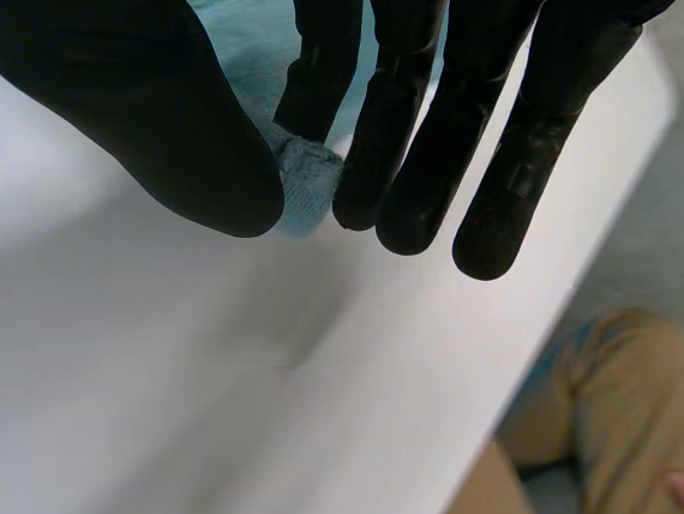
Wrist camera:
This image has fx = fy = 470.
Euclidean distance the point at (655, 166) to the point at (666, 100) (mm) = 98
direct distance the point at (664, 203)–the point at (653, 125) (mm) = 166
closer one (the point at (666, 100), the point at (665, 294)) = point at (666, 100)
